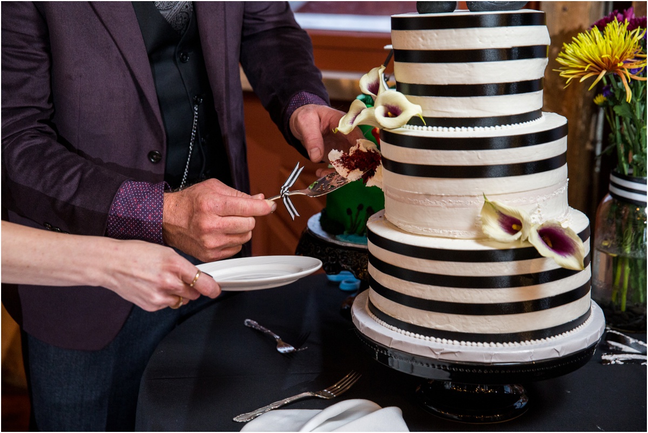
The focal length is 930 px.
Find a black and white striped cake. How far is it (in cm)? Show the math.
Position in the image: (458, 179)
Opposite edges: (471, 13), (476, 339)
Size in the image = sqrt((476 - 471)^2 + (339 - 13)^2) = 326 px
Physical size ≈ 34.7 cm
Depth = focal length * physical size / size in the image = 930 * 34.7 / 326 = 99.0 cm
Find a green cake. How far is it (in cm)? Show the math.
Position in the image: (353, 202)
Opposite edges: (344, 241), (371, 98)
Size in the image = sqrt((371 - 344)^2 + (241 - 98)^2) = 146 px
Physical size ≈ 20.3 cm
Depth = focal length * physical size / size in the image = 930 * 20.3 / 146 = 129.3 cm
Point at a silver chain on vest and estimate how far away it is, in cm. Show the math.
Position in the image: (190, 146)
Opposite edges: (181, 188), (197, 104)
Size in the image = sqrt((197 - 181)^2 + (188 - 104)^2) = 86 px
Physical size ≈ 12.5 cm
Depth = focal length * physical size / size in the image = 930 * 12.5 / 86 = 135.2 cm
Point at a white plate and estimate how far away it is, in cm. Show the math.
Position in the image: (260, 271)
Opposite edges: (198, 268), (321, 264)
Size in the image = sqrt((321 - 198)^2 + (268 - 264)^2) = 123 px
Physical size ≈ 15.3 cm
Depth = focal length * physical size / size in the image = 930 * 15.3 / 123 = 115.7 cm
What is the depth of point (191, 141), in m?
1.364
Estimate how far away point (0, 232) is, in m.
1.012
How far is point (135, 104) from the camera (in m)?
1.262
